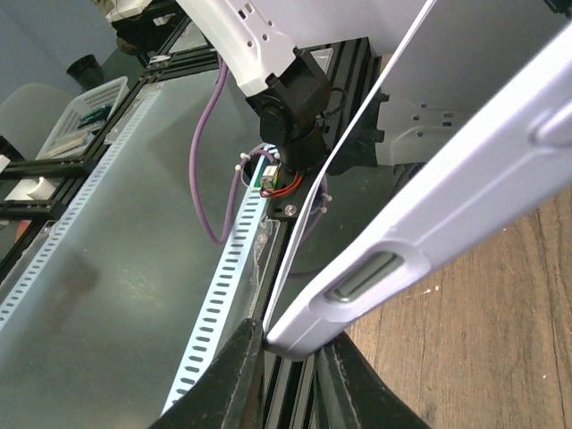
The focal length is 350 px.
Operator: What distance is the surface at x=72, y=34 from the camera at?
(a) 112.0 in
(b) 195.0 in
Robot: a
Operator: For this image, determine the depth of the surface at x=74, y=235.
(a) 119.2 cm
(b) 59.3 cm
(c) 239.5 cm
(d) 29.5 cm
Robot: b
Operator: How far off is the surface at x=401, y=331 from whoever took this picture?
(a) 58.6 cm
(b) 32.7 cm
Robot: b
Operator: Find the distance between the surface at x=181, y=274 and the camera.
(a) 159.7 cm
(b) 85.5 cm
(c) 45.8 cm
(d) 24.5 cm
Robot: c
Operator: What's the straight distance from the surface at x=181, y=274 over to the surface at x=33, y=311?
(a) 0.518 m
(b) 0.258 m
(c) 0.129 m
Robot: b
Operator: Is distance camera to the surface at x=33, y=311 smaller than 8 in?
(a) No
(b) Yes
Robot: a
